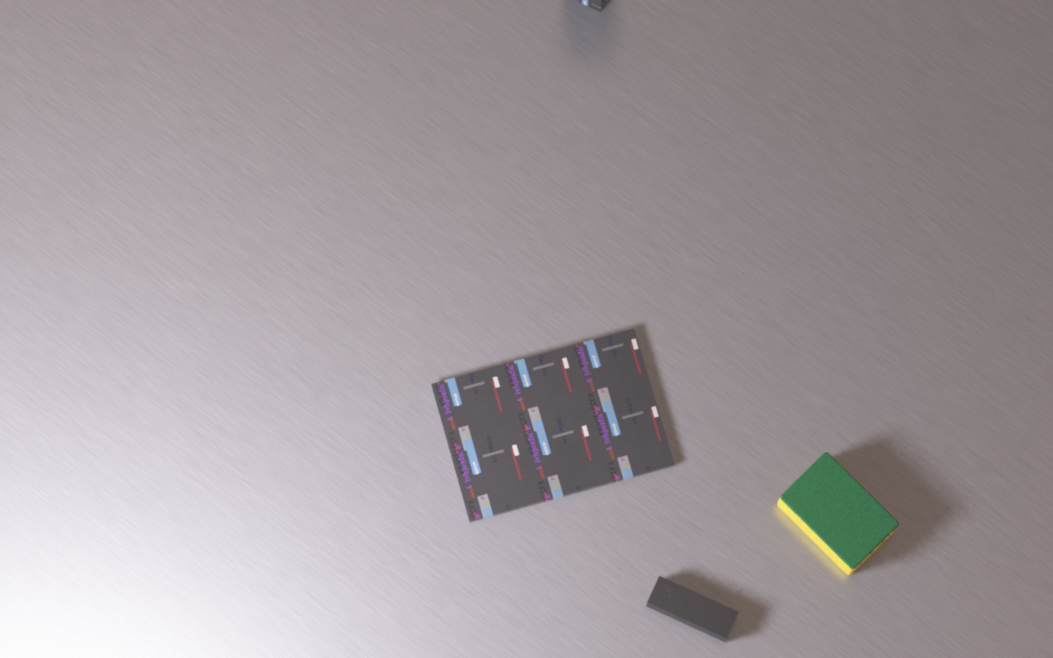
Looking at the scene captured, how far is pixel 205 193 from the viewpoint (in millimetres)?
2794

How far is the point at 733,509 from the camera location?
8.919 ft

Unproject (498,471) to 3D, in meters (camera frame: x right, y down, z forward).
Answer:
(-0.025, 0.132, 2.719)

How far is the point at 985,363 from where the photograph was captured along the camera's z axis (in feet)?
9.022

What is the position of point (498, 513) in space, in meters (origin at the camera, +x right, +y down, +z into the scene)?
(-0.025, 0.170, 2.712)

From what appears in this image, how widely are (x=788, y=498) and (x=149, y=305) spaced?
2.055ft

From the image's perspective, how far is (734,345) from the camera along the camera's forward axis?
2.756m

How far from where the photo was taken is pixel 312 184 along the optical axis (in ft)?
9.173

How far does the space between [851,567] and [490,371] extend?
381 mm

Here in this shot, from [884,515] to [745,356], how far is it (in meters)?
0.203

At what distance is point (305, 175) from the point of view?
2.798m

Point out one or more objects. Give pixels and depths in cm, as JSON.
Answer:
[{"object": "block", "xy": [692, 609], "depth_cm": 267.1}, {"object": "book", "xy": [552, 425], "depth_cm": 272.9}]

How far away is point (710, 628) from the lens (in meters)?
2.667

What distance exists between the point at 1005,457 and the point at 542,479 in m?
0.431

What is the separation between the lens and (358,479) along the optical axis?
2727 mm
